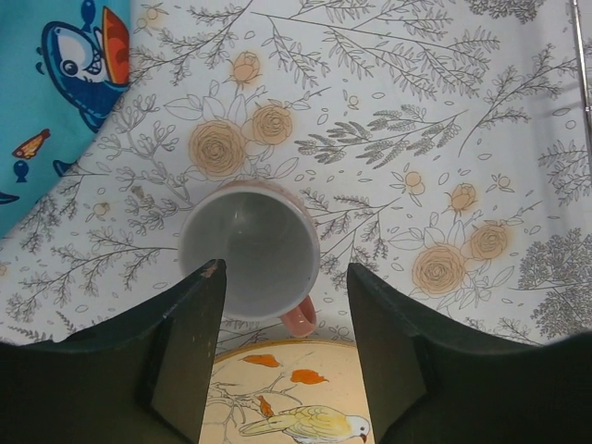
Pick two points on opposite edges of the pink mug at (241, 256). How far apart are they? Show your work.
Actual size ≈ 6.8 cm
Opposite edges: (179, 252), (319, 261)
Size in the image = √((319 − 179)² + (261 − 252)²) = 140 px
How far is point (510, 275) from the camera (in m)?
0.268
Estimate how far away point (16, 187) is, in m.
0.224
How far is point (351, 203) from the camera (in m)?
0.257
